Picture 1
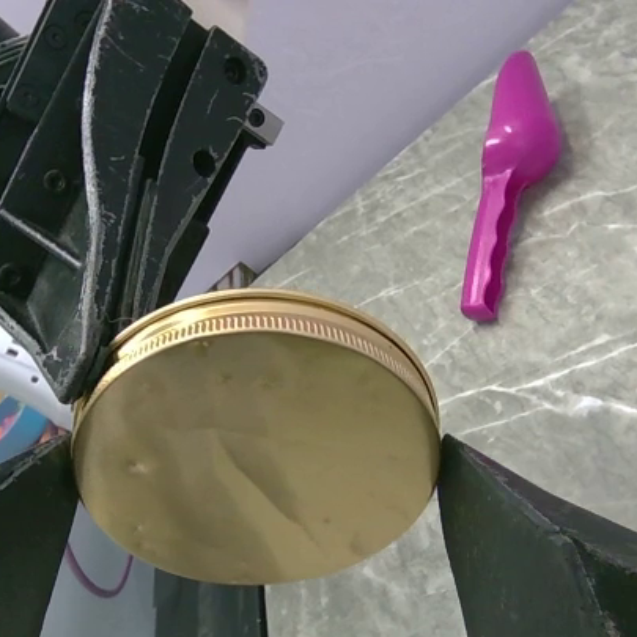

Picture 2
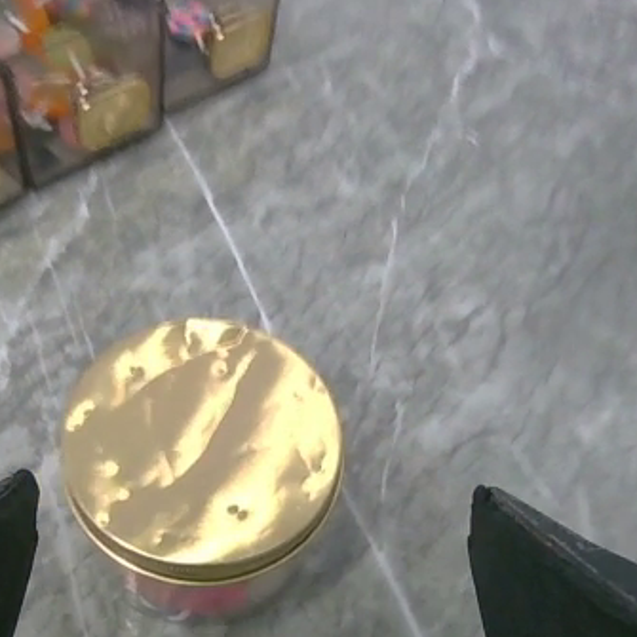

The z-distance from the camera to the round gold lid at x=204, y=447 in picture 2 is 21 cm.
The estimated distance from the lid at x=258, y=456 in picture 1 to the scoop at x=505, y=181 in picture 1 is 40 cm.
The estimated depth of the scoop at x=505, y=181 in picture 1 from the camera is 45 cm.
